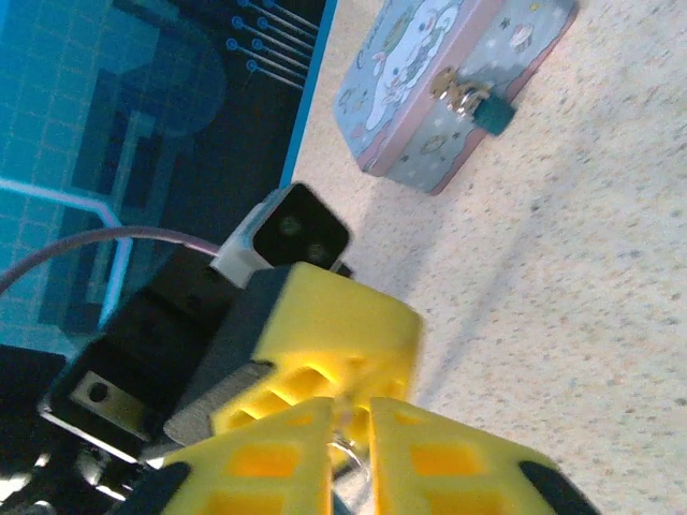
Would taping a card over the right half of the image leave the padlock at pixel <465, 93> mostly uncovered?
no
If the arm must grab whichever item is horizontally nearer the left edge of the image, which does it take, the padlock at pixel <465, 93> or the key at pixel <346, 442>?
the key
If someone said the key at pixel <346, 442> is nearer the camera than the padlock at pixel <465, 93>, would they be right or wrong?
right
